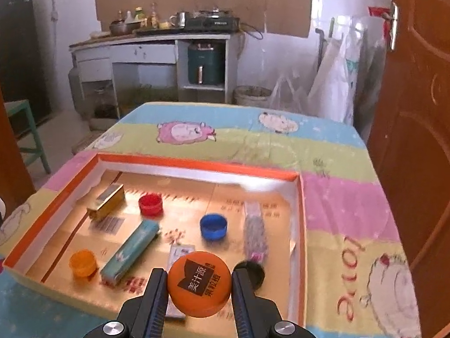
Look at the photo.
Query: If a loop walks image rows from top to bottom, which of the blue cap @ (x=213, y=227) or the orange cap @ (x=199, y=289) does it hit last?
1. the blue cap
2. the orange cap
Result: 2
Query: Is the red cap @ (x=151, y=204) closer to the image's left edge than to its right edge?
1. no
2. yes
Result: 2
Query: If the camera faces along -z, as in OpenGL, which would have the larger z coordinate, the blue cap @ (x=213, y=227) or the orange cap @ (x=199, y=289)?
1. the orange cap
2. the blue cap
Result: 1
